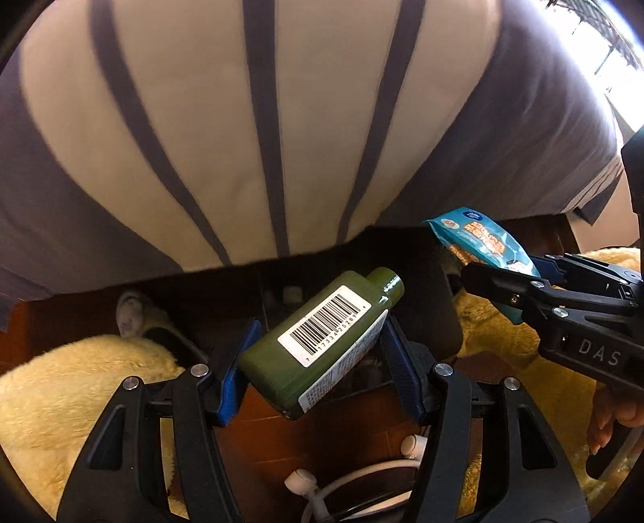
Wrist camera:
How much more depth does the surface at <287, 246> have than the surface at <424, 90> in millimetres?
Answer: The surface at <287, 246> is 113 mm farther back.
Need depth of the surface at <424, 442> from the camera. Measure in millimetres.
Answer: Around 337 mm.
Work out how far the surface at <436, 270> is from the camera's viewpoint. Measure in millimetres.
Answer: 248 mm from the camera.
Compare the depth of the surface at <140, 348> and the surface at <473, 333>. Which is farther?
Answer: It's the surface at <473, 333>.
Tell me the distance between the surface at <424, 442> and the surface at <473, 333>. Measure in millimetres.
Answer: Estimated: 236 mm.
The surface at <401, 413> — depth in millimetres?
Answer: About 383 mm from the camera.
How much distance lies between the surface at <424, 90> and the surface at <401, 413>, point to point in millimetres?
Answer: It's about 481 mm.
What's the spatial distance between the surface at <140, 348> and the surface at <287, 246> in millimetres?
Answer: Roughly 215 mm in a straight line.
